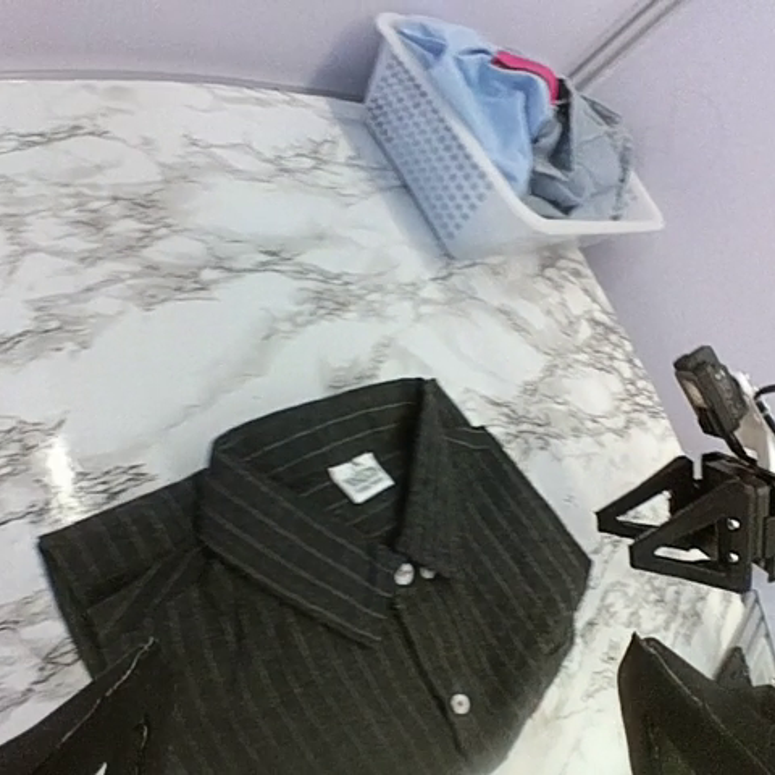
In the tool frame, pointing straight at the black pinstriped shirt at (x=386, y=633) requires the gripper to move down.
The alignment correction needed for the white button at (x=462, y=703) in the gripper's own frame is 3.7 cm to the right and 17.2 cm down.
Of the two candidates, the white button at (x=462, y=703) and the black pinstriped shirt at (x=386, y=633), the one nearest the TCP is the black pinstriped shirt.
